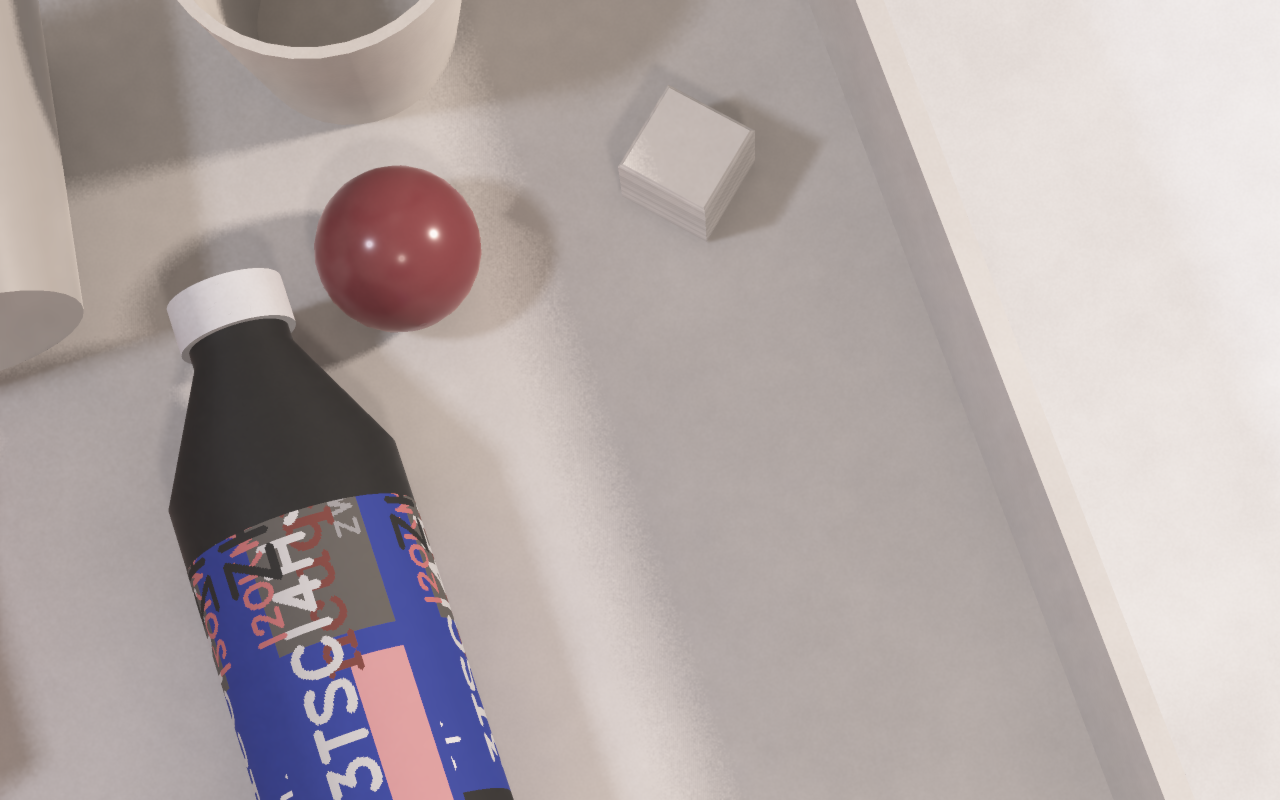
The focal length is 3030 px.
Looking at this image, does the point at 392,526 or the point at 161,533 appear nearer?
the point at 392,526

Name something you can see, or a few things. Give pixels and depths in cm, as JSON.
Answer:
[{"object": "ball", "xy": [397, 248], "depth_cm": 75.7}, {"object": "bottle", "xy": [315, 570], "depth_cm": 71.9}]

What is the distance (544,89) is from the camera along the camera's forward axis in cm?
81.1

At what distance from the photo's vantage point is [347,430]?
736mm

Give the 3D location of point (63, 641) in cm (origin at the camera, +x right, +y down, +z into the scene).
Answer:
(-14.8, 6.2, 77.7)

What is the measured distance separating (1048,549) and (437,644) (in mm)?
148

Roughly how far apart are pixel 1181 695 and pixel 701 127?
0.19 metres

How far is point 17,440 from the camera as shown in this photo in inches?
31.15

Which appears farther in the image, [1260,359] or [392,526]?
[1260,359]

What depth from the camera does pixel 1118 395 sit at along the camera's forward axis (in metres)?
0.79

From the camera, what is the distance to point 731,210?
800 mm

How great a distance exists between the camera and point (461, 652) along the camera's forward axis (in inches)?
29.01

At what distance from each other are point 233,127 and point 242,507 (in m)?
0.13

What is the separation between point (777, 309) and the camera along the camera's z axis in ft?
2.60

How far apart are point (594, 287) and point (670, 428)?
43 mm

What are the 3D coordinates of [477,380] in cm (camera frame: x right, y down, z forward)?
(-4.2, -0.5, 79.1)

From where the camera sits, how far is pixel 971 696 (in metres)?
0.77
